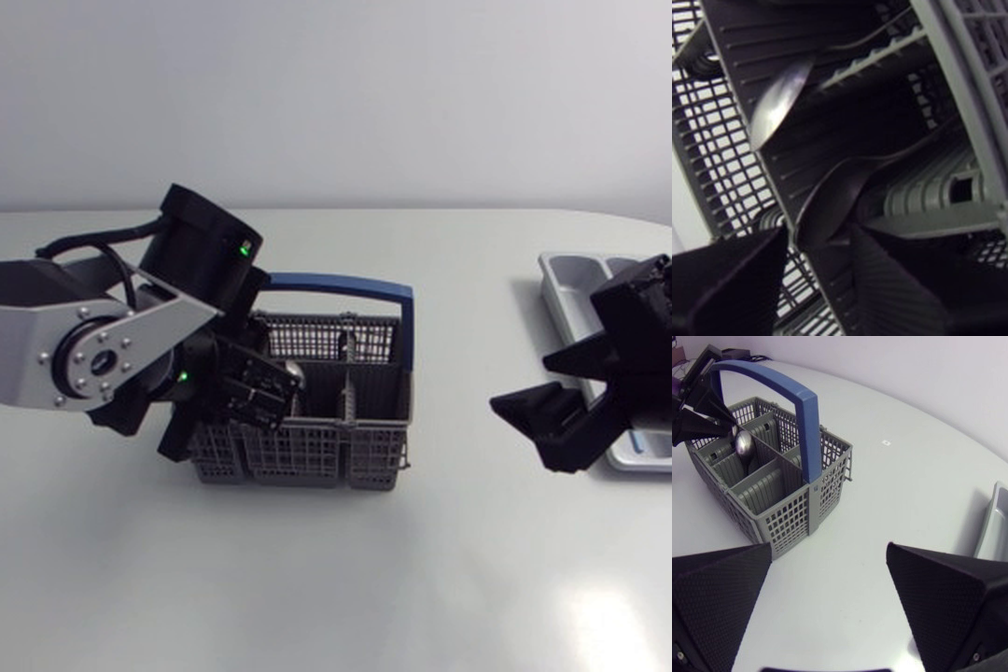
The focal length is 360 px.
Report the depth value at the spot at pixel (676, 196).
520 mm
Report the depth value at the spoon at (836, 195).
128 mm
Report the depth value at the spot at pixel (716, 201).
172 mm
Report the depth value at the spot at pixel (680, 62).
162 mm
